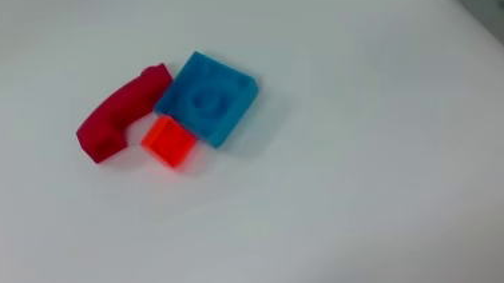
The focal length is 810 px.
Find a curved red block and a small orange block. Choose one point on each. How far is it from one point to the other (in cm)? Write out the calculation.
Curved red block: at (120, 114), depth: about 34.5 cm
Small orange block: at (170, 140), depth: about 33.0 cm
Offset in the image plane: about 2.4 cm
Depth offset = 34.5 - 33.0 = 1.5 cm
Distance = sqrt(offset in the image plane^2 + depth offset^2) = sqrt(2.4^2 + 1.5^2) = 2.8 cm
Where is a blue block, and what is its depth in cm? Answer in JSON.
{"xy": [206, 98], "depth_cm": 33.6}
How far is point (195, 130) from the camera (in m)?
0.330
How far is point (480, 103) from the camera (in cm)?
30.3
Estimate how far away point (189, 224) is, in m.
0.321
